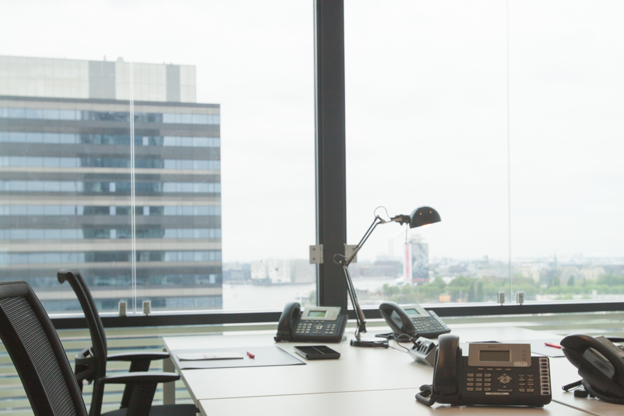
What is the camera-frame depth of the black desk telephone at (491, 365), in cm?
166.8
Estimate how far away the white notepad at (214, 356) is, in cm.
251.6
